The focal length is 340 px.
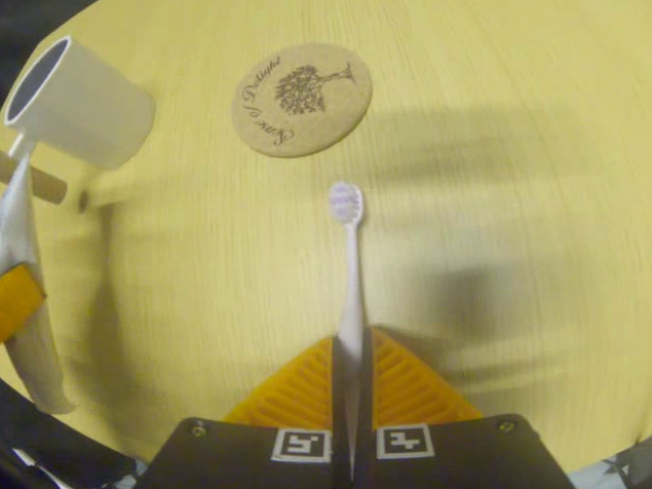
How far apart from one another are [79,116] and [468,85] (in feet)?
0.83

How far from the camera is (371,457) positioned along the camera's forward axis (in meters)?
0.07

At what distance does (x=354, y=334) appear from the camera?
15.5 cm

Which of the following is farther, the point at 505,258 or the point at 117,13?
the point at 117,13

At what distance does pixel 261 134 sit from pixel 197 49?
14.3 centimetres

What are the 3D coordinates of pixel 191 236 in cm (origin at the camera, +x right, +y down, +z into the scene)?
(-8.6, -0.5, 20.4)

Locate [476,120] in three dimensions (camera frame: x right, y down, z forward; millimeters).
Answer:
(86, -80, 168)

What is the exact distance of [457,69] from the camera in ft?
0.57

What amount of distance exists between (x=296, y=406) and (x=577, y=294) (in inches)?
5.89

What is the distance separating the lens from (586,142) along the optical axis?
14.7cm

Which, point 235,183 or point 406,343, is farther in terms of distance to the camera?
point 235,183

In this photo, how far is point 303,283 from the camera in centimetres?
18.0

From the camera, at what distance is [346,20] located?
0.20 m

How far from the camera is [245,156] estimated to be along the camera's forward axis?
0.20 m

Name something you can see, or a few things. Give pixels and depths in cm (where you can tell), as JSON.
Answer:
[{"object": "round cork coaster", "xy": [302, 100], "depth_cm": 19.6}, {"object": "tube", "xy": [17, 240]}, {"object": "pale toothbrush", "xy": [348, 261], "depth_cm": 17.1}, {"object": "cup", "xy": [77, 105], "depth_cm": 15.7}]

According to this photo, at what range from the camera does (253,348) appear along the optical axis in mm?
181

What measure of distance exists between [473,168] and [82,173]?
321 mm
